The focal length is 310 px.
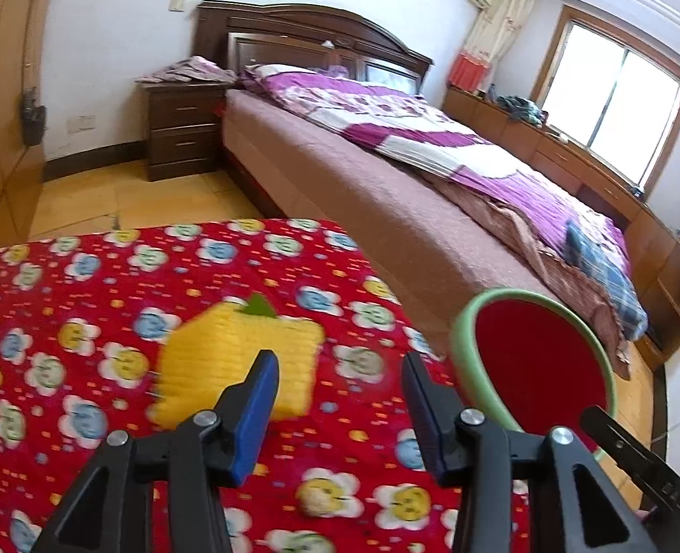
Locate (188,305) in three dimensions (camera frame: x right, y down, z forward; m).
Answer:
(-0.130, 0.024, 0.247)

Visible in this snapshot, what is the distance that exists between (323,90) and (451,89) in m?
2.144

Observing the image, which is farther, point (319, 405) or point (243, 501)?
point (319, 405)

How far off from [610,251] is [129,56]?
2552 mm

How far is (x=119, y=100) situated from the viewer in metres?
1.209

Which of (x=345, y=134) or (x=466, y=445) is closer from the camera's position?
(x=466, y=445)

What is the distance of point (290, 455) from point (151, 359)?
124mm

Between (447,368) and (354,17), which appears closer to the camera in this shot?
(447,368)

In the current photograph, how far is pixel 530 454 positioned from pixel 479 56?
3.625 m

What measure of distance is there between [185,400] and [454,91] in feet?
11.773

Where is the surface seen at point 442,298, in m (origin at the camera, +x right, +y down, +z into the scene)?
(0.243, 0.052, 0.716)

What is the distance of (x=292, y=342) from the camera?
0.658 ft

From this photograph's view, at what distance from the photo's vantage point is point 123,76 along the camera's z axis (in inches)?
44.39

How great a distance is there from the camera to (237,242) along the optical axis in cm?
32.5

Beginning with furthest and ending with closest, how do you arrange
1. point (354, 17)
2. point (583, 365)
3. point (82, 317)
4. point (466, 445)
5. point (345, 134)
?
1. point (354, 17)
2. point (345, 134)
3. point (583, 365)
4. point (82, 317)
5. point (466, 445)

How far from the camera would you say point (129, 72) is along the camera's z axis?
1139 mm

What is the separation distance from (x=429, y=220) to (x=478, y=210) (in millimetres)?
174

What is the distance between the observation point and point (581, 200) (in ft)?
6.967

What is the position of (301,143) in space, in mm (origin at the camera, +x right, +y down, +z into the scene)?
(-133, -459, 1010)

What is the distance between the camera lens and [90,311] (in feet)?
0.675

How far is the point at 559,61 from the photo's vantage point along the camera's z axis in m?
2.101

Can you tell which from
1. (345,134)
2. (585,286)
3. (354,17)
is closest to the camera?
(585,286)

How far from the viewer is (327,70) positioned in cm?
175.7
